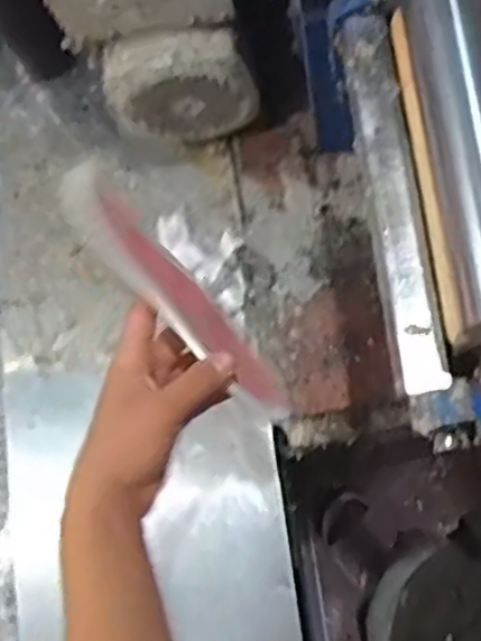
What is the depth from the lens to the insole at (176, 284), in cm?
51.1
